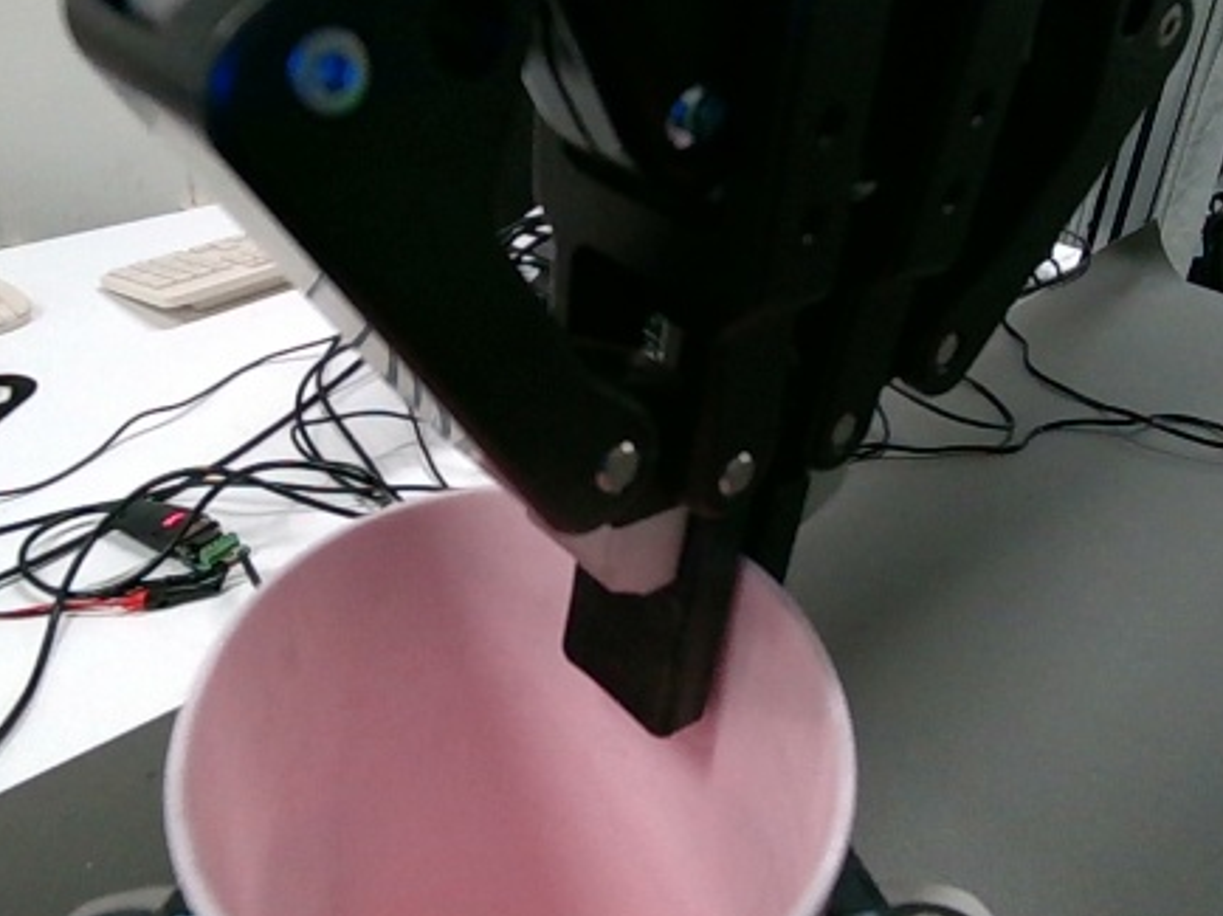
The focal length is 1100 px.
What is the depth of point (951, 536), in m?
0.691
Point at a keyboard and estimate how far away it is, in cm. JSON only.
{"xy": [215, 271], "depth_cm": 98.6}
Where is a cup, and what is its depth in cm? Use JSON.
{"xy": [477, 897], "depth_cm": 16.3}
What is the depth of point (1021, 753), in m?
0.537
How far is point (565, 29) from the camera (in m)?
0.089
